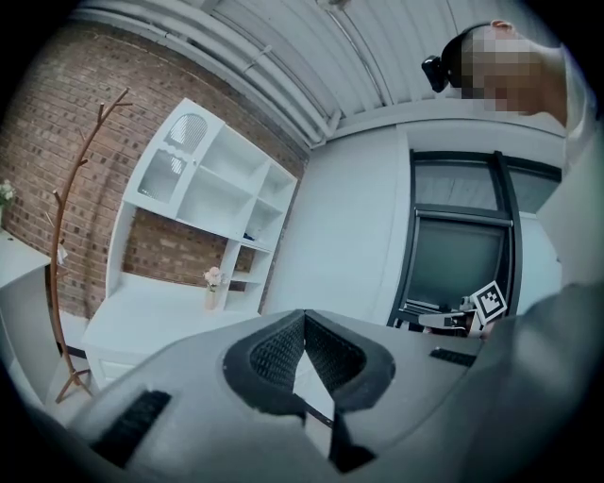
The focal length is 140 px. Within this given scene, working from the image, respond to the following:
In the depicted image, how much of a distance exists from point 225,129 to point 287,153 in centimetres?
84.6

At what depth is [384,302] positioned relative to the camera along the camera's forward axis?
763 millimetres

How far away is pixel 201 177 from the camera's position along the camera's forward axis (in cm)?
77.4

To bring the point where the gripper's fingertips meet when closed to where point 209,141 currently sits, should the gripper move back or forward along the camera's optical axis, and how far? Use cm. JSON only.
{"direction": "forward", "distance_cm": 51.3}

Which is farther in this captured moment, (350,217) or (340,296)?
(350,217)

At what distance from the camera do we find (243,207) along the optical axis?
37.56 inches

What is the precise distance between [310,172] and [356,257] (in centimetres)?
114.0

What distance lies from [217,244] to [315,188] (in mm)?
1093

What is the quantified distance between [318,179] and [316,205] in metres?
0.326

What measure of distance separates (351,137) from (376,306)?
1671mm

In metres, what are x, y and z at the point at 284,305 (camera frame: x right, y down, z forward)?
(-0.161, 0.609, 1.278)

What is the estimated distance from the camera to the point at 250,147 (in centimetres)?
85.0

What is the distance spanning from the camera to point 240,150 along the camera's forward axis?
89.4 cm

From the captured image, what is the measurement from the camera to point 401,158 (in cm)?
91.7

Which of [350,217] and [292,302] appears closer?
[350,217]

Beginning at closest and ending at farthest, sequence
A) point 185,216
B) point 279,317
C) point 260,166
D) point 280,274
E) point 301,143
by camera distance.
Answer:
point 279,317, point 185,216, point 260,166, point 280,274, point 301,143

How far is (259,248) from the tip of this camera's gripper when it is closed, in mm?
940

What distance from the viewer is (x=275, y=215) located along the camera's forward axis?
1169 millimetres

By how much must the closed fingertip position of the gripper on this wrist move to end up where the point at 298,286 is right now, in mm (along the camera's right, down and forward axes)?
(-33, 351, 1129)

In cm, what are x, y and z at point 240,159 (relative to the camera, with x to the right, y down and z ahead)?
(-48.8, -65.0, 99.5)

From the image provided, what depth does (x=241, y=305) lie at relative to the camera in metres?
1.013

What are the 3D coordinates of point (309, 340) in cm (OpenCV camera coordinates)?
(0.6, 7.6, 9.6)

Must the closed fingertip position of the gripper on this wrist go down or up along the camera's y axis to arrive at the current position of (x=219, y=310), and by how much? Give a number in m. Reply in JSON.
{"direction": "down", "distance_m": 0.416}

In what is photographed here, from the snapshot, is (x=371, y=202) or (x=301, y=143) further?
(x=301, y=143)

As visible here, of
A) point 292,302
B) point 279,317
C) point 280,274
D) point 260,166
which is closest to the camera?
point 279,317

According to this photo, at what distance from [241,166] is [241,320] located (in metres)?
1.140

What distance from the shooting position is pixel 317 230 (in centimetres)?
128.3
